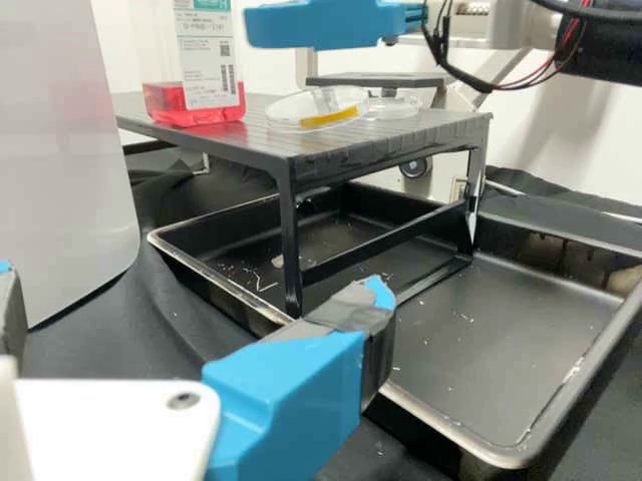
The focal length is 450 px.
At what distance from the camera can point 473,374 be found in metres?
0.312

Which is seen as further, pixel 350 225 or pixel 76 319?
pixel 350 225

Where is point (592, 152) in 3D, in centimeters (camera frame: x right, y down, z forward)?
(38.5, -12.6, 64.0)

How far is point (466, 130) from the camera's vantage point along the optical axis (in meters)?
0.389

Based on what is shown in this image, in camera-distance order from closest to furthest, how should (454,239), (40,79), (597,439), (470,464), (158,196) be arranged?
(470,464), (597,439), (40,79), (454,239), (158,196)

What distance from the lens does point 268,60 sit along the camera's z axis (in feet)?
3.316

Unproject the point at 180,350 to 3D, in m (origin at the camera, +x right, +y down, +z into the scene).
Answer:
(-0.101, 0.079, 0.328)

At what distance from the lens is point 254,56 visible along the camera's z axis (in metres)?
1.039

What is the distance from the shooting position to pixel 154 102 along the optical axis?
0.399 m

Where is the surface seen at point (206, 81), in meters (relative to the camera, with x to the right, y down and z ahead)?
(-0.094, -0.135, 0.379)

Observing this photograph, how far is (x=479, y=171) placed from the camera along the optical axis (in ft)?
1.410

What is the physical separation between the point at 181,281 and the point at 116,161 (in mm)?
123

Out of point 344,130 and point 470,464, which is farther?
point 344,130

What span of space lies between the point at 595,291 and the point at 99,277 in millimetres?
444

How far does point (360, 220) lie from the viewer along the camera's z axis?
1.884ft

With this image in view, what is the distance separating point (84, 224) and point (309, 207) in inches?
10.43

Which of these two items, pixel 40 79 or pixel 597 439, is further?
pixel 40 79

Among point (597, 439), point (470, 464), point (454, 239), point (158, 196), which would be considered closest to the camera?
point (470, 464)

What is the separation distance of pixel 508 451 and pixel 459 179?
414 millimetres

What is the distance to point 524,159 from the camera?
27.94 inches

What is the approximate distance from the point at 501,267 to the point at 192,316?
29.8 centimetres

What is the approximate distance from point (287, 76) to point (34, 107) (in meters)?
0.707

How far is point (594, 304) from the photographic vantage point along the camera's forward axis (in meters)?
0.385
